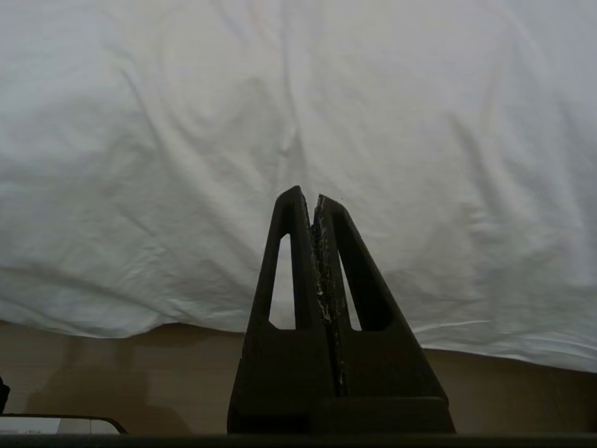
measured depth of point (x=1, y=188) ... 37.8 cm
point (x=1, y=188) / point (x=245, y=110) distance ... 24.9 cm
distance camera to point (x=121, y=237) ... 43.0 cm
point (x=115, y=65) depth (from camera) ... 37.2 cm
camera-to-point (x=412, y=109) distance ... 34.1 cm
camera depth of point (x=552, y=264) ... 36.5 cm
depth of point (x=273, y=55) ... 37.5 cm
